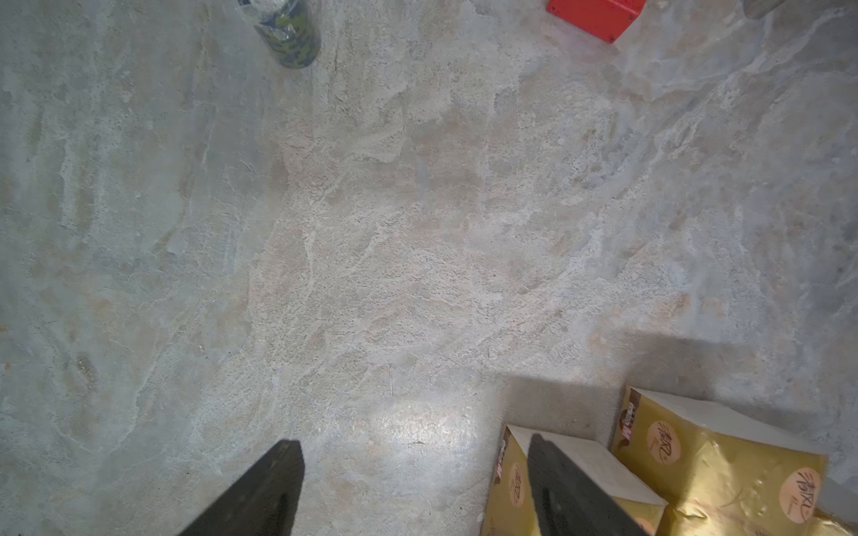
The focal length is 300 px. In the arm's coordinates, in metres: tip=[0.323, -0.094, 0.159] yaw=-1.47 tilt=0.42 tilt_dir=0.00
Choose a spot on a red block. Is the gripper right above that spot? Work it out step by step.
Red block: pixel (603, 17)
Where the gripper would land: (411, 337)
Error right in the image: about 0.137 m
Error up in the image: about 0.218 m
Image right, in the arm's axes = (cos(yaw), sin(yaw)) = (cos(-1.47), sin(-1.47)) = (0.101, -0.995)
Image up, in the arm's axes = (-sin(yaw), cos(yaw)) = (0.995, 0.101)
Move = error right * image right + error up * image up = 0.137 * (0.101, -0.995) + 0.218 * (0.995, 0.101) = (0.231, -0.114) m
New position = tip + move = (0.323, -0.094) + (0.231, -0.114) = (0.554, -0.208) m
Distance to move = sqrt(0.231^2 + (-0.114)^2) = 0.258 m
Lined up (within 0.02 m)? 0.258 >= 0.02, so no
